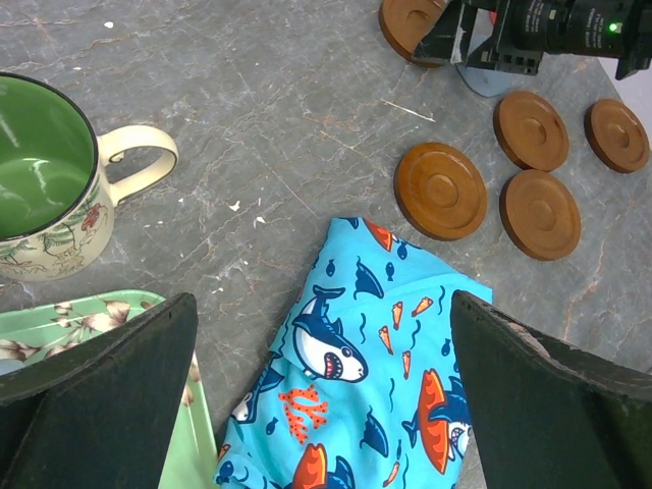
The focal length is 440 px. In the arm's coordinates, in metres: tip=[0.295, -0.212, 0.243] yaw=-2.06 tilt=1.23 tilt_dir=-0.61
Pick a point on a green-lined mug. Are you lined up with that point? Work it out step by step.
Green-lined mug: at (0, 185)
Spot straight below the gripper: (229, 356)
Error right in the picture ≈ -0.175 m
Error up in the picture ≈ 0.114 m
Picture right, in the arm's axes = (cos(yaw), sin(yaw)) = (cos(-2.06), sin(-2.06)) = (-0.470, -0.883)
Picture up, in the arm's axes = (-sin(yaw), cos(yaw)) = (0.883, -0.470)
Move = error right * picture right + error up * picture up = -0.175 * (-0.470, -0.883) + 0.114 * (0.883, -0.470) = (0.183, 0.101) m
Target = tip + move = (0.295, -0.212) + (0.183, 0.101) = (0.478, -0.111) m
Distance to move = sqrt(0.183^2 + 0.101^2) = 0.209 m
Lined up (within 0.02 m)? 0.209 >= 0.02, so no
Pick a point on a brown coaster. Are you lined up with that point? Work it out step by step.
Brown coaster: at (441, 194)
Spot straight below the gripper: (229, 356)
Error right in the picture ≈ 0.209 m
Error up in the picture ≈ 0.170 m
Picture right, in the arm's axes = (cos(yaw), sin(yaw)) = (cos(-2.06), sin(-2.06)) = (-0.470, -0.883)
Picture up, in the arm's axes = (-sin(yaw), cos(yaw)) = (0.883, -0.470)
Move = error right * picture right + error up * picture up = 0.209 * (-0.470, -0.883) + 0.170 * (0.883, -0.470) = (0.052, -0.264) m
Target = tip + move = (0.295, -0.212) + (0.052, -0.264) = (0.347, -0.476) m
Distance to move = sqrt(0.052^2 + (-0.264)^2) = 0.269 m
Lined up (within 0.02 m)? 0.269 >= 0.02, so no
